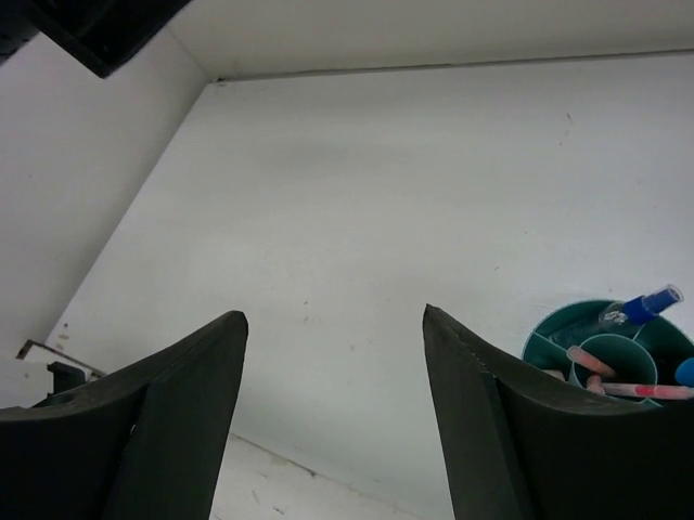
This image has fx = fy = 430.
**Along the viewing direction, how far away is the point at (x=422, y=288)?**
23.0 inches.

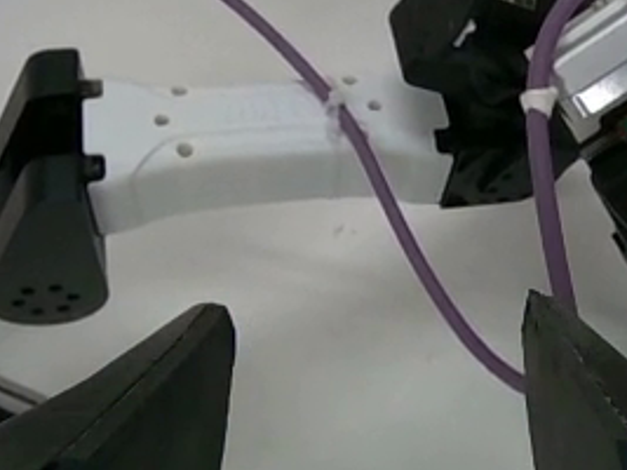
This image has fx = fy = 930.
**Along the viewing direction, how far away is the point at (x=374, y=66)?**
27.4 inches.

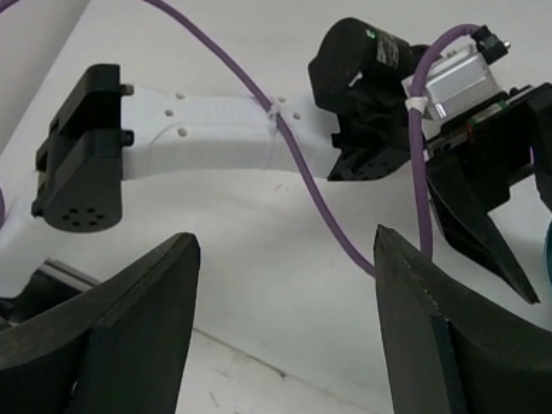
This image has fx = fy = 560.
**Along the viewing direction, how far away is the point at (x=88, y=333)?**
3.3 inches.

